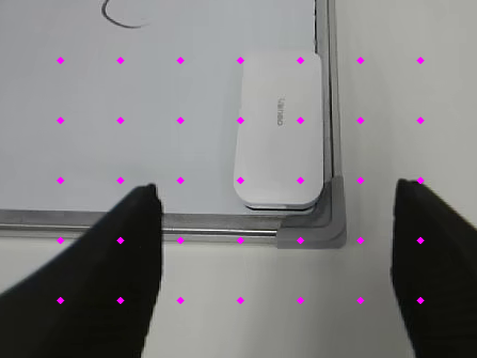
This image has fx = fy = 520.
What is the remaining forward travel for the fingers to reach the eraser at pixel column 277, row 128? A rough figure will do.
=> 24 centimeters
